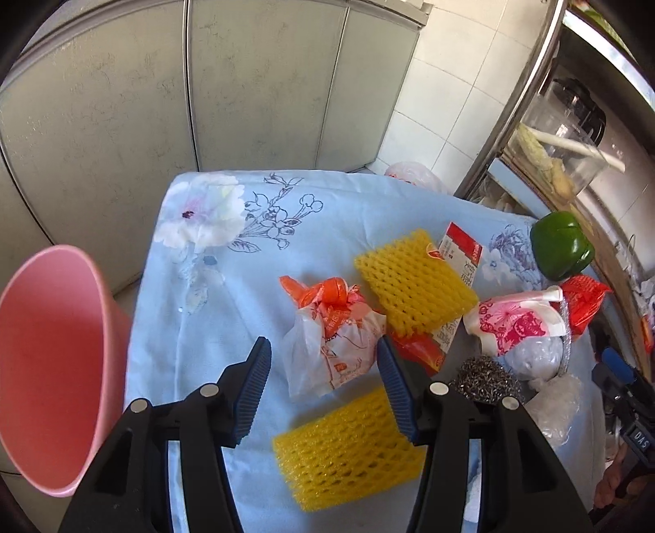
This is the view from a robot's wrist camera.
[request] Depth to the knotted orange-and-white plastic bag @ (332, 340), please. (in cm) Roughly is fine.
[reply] 11 cm
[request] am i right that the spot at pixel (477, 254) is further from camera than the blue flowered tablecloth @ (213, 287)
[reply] yes
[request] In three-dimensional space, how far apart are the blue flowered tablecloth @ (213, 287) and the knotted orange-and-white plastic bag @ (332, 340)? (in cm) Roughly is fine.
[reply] 9 cm
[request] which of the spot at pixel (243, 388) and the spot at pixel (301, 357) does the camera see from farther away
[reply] the spot at pixel (301, 357)
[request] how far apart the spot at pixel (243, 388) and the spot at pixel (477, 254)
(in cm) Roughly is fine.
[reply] 21 cm
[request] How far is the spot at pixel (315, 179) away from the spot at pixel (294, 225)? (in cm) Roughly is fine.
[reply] 5 cm
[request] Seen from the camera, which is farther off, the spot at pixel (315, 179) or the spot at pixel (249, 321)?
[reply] the spot at pixel (315, 179)
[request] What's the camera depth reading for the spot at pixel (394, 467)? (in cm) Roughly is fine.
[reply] 10 cm
